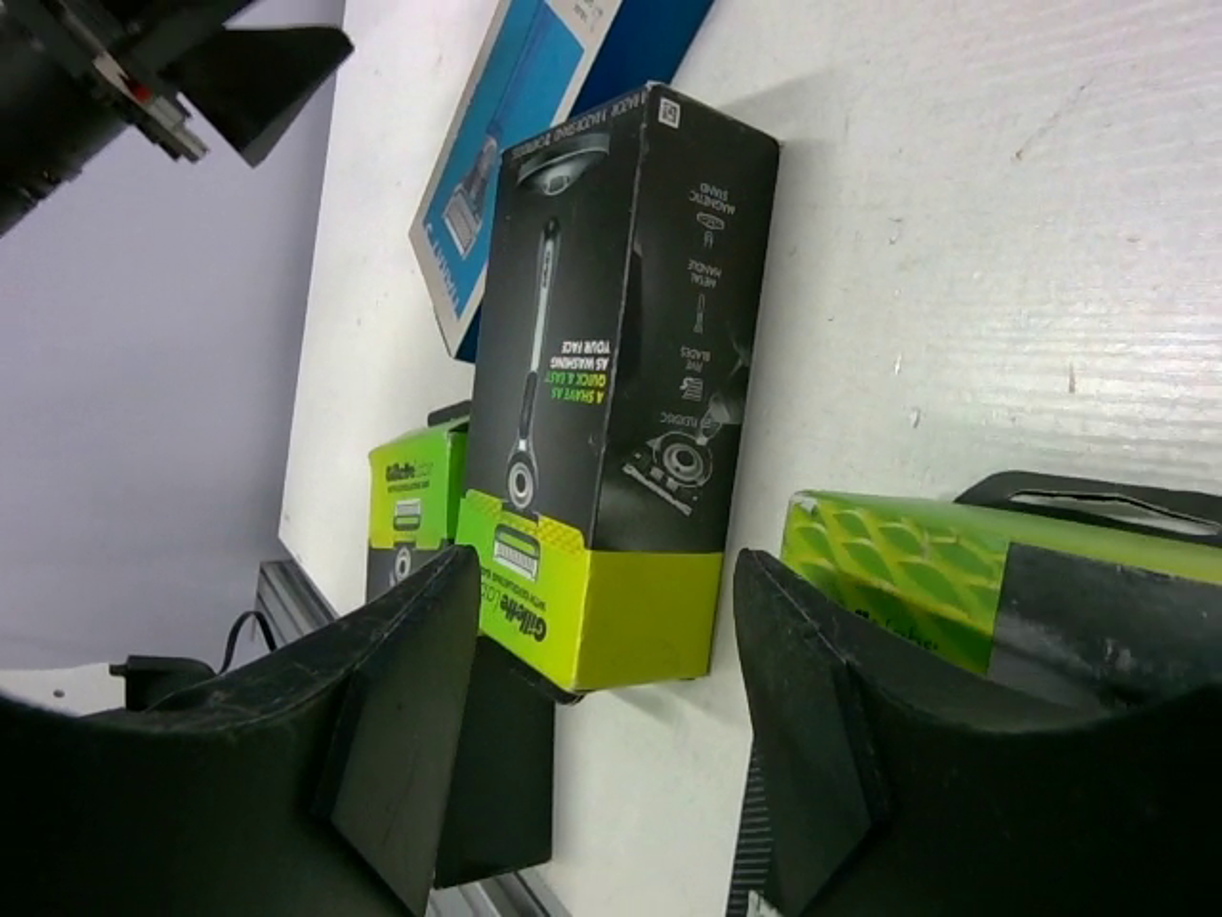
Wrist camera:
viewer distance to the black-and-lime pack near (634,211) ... 8.4 inches
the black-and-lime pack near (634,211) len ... 6.9 inches
